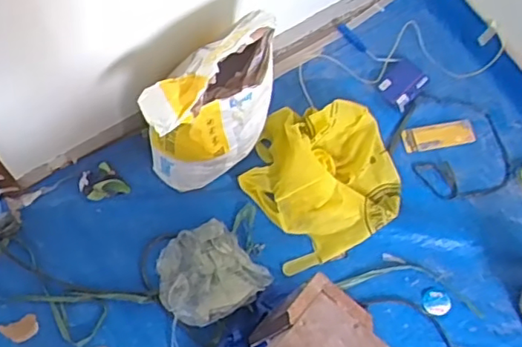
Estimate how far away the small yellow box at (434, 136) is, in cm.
170.4
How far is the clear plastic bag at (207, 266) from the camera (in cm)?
149.9
